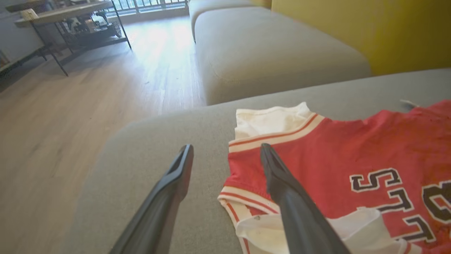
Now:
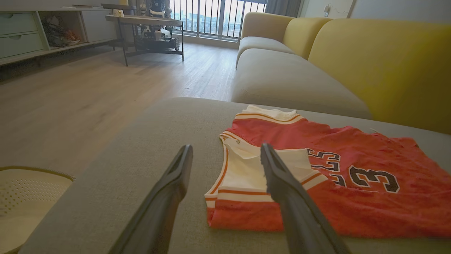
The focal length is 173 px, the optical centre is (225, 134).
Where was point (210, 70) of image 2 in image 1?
[166, 51]
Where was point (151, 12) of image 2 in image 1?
[72, 0]
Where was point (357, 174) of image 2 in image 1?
[432, 199]
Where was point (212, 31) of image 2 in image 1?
[153, 1]
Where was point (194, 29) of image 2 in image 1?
[131, 5]
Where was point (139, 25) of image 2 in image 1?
[64, 21]
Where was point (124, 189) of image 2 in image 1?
out of view
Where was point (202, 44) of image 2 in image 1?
[146, 19]
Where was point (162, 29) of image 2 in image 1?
[93, 16]
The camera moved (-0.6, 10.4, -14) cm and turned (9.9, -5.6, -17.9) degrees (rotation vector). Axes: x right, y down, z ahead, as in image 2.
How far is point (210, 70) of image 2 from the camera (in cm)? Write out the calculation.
In image 1: (166, 51)
Lens distortion: small
Without the rotation = (166, 51) rotated by (-9.9, 5.6, 17.9) degrees = (209, 76)
Parallax in y = 76 - 70 = 6 px, too small to triangulate
Estimated depth ≈ 204.5 cm
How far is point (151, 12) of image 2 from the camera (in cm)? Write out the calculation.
In image 1: (72, 0)
Lens distortion: too large to triangulate
Estimated depth ≈ 240.2 cm
